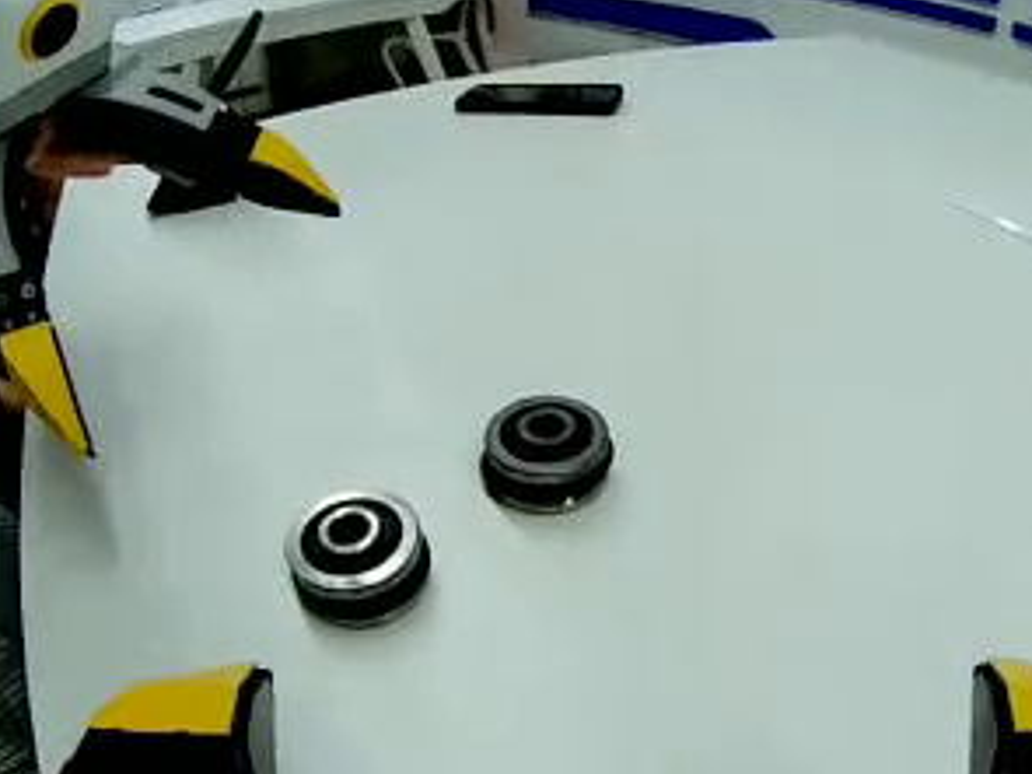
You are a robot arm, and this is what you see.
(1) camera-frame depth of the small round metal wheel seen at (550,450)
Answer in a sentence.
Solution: The camera is 237 mm from the small round metal wheel seen at (550,450).
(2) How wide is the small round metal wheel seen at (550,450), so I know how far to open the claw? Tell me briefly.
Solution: Something like 41 mm.
